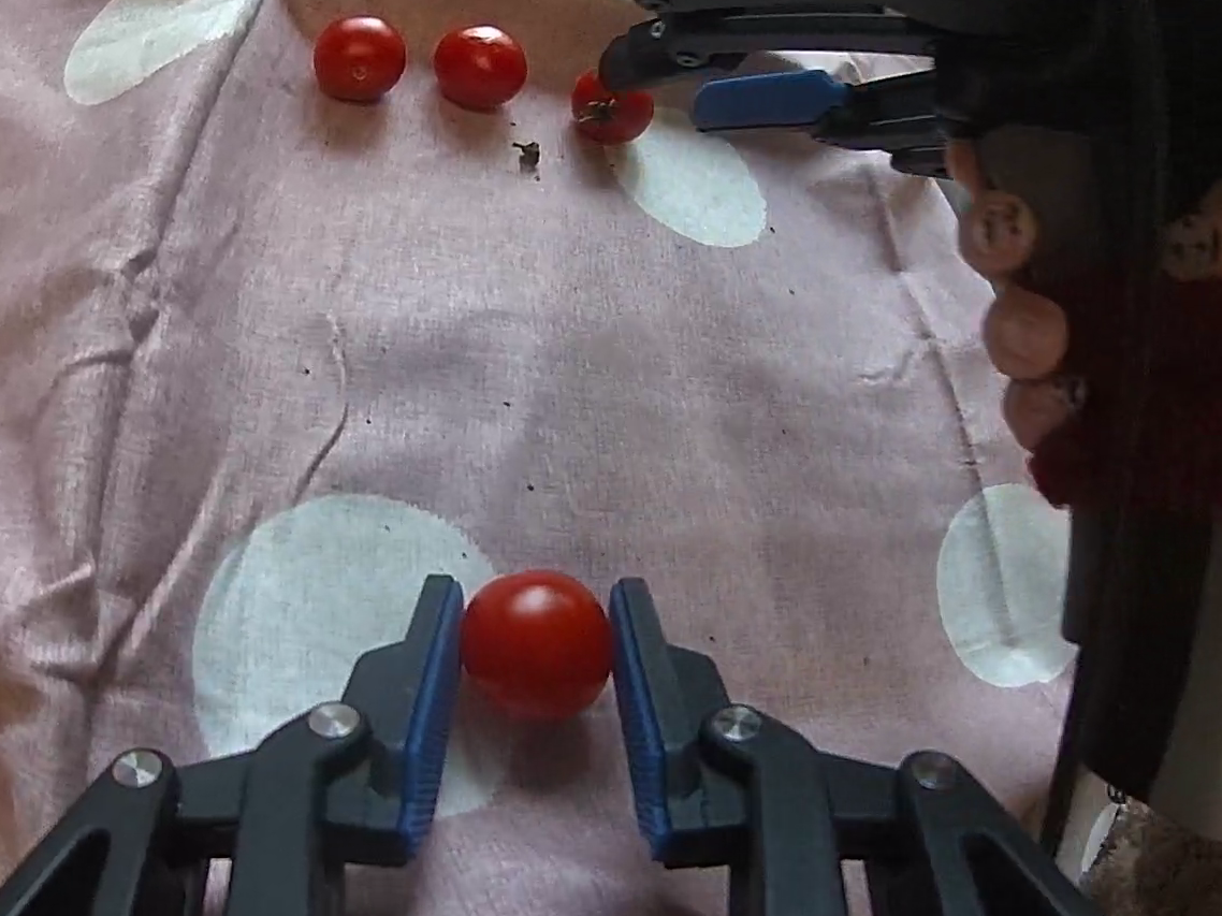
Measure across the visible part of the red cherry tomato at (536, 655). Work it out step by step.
Physical size: about 2.7 cm
Opposite edges: (536, 569), (536, 720)
Size in the image = 720 - 569 = 151 px
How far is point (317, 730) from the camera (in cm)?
7.5
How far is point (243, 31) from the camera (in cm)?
13.9
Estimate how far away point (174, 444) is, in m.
0.10
